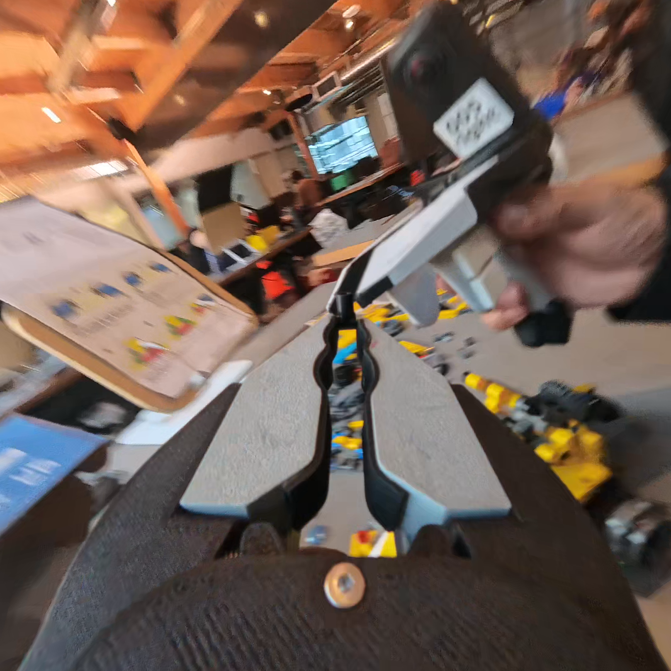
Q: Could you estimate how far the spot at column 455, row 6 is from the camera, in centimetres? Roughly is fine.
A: 18 centimetres, roughly.
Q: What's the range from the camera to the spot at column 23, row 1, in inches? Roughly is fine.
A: I'd say 138 inches.
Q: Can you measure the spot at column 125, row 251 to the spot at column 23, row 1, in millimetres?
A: That's roughly 4942 millimetres.
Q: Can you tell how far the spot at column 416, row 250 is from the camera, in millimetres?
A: Around 138 millimetres.
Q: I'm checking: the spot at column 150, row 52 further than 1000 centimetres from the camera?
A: no
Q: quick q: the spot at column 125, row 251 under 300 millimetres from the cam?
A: no
